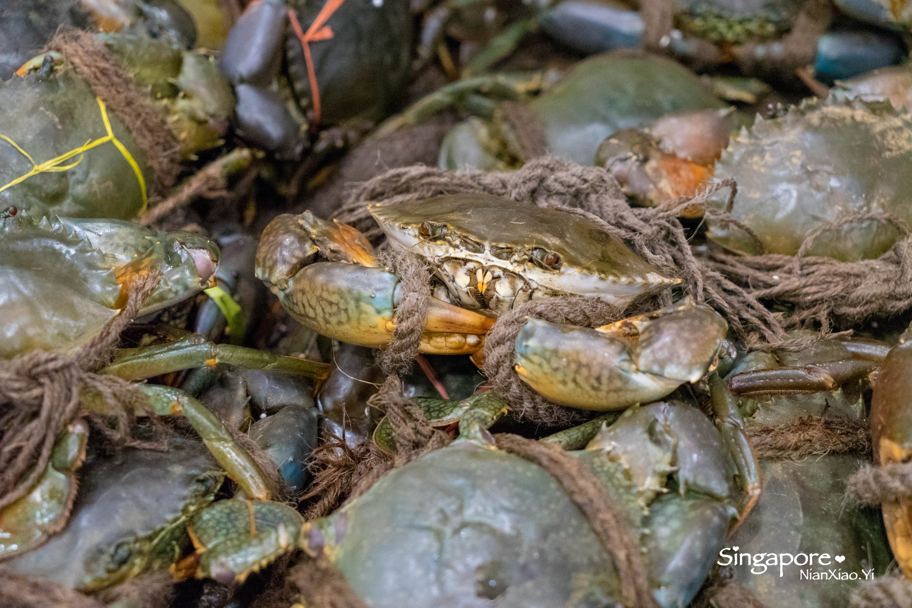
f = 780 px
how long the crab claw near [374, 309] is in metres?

0.084 metres.

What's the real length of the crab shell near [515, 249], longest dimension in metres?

0.130 metres.

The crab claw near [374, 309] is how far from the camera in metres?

0.307 metres.

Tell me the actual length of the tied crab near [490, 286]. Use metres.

0.192 metres.

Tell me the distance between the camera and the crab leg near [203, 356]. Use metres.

0.318 metres.

